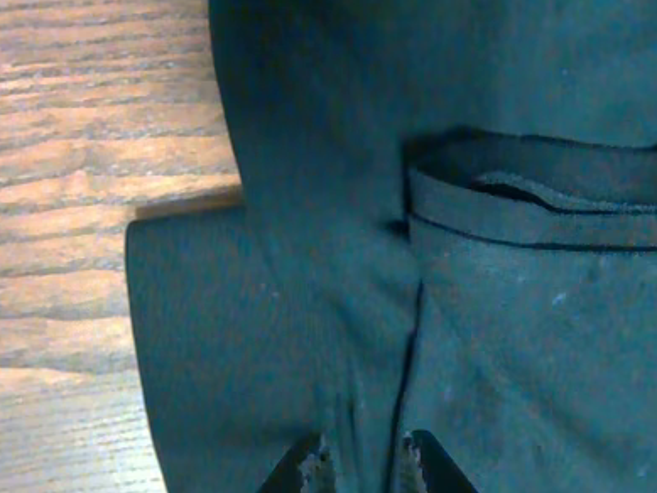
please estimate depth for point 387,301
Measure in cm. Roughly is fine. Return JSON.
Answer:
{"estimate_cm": 19}
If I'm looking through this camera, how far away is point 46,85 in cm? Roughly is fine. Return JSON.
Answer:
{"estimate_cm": 19}
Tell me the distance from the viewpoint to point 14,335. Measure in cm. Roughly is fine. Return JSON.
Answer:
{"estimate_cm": 19}
